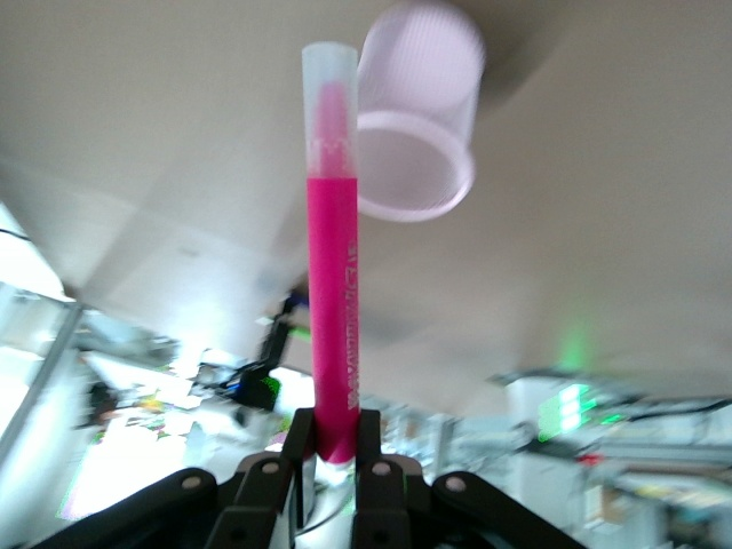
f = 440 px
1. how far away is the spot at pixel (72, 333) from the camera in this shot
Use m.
1.17
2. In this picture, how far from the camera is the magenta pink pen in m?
0.13
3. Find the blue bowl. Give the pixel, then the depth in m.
No blue bowl visible.
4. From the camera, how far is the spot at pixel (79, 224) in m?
0.67
